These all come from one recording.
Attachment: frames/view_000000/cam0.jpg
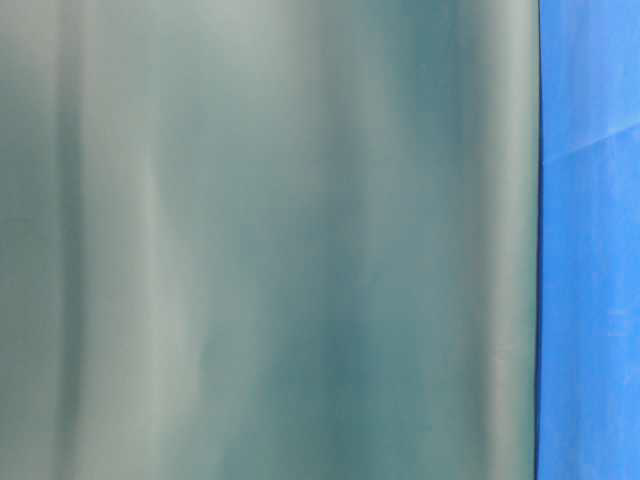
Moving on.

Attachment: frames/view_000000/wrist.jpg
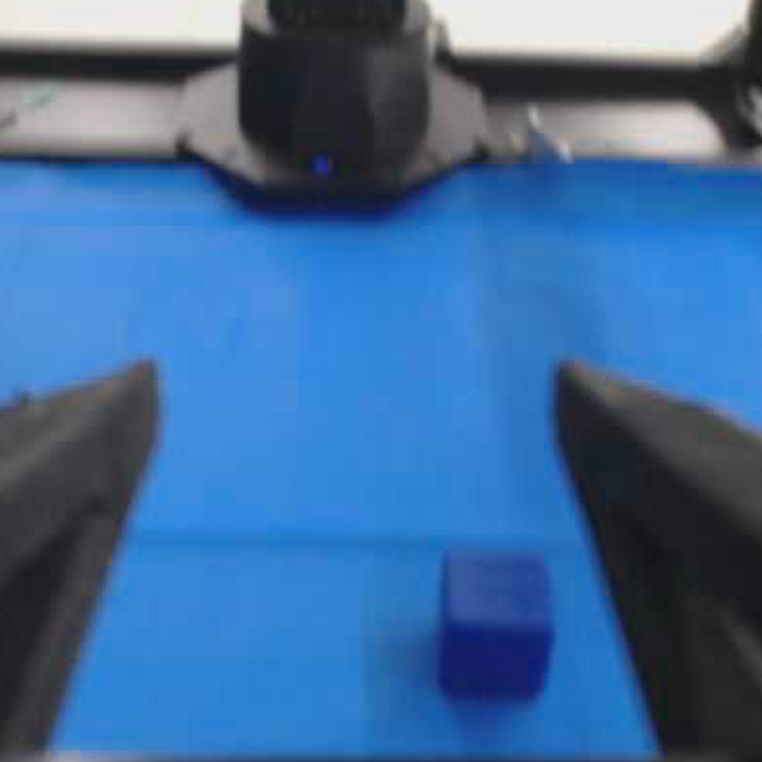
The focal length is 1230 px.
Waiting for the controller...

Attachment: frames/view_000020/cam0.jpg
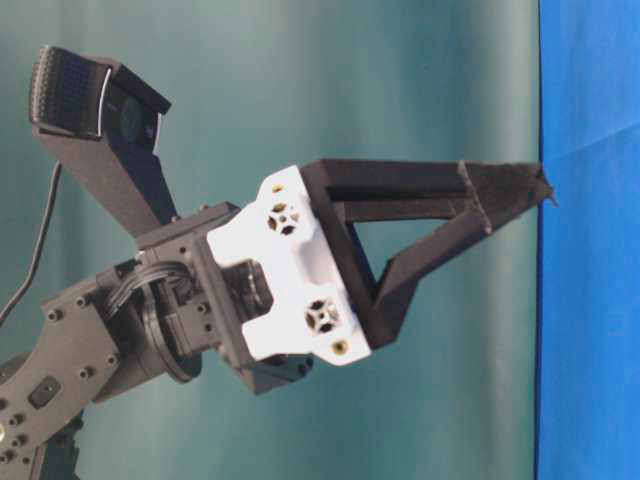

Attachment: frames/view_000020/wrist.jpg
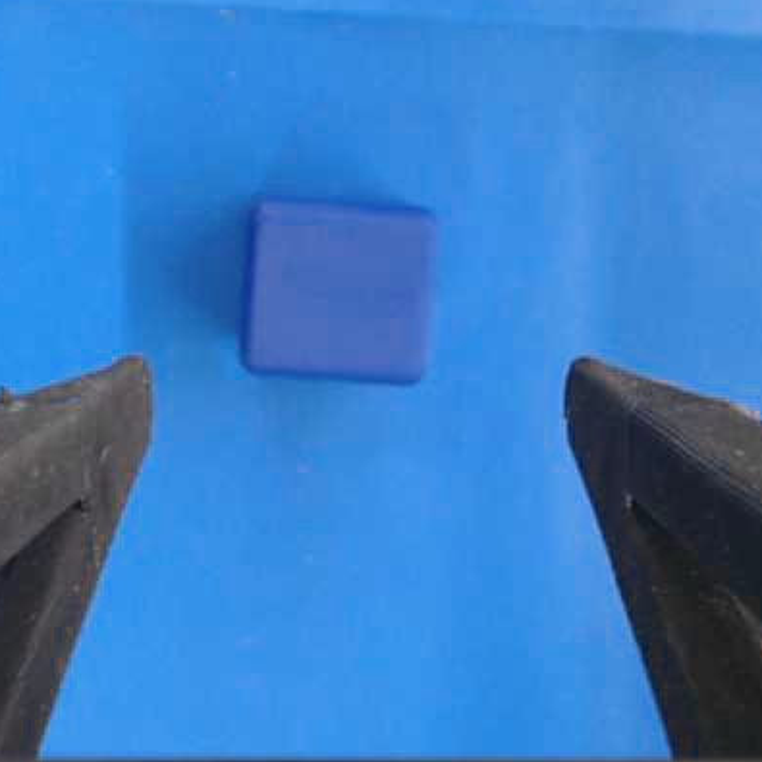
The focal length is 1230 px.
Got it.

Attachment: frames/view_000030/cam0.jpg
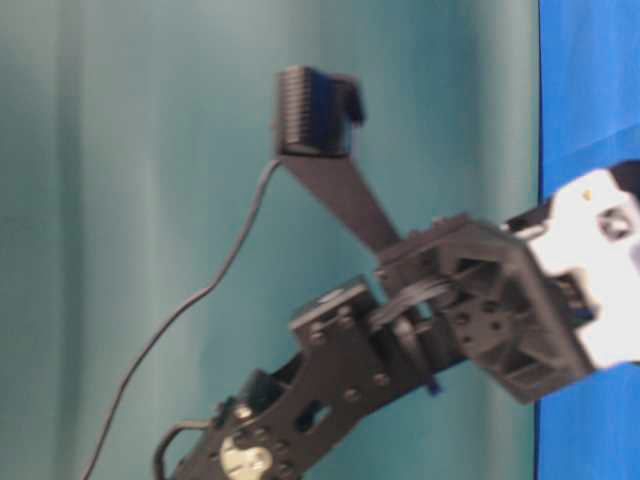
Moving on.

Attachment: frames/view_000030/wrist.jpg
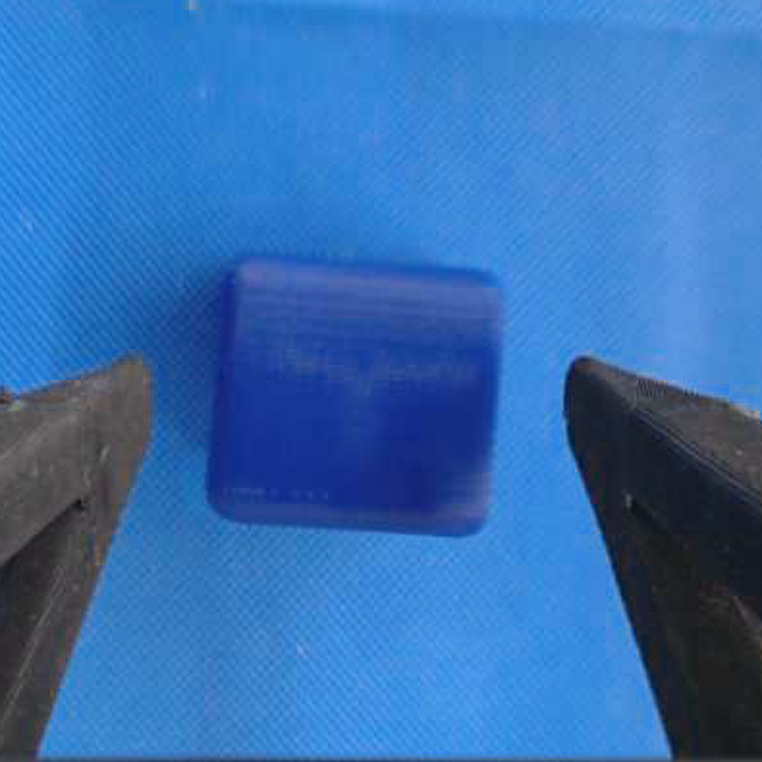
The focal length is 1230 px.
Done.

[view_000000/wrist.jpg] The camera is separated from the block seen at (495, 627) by 44.1 cm.
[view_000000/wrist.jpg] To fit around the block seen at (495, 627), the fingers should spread 3.9 cm.
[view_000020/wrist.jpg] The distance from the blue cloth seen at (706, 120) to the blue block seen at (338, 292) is 10.9 cm.
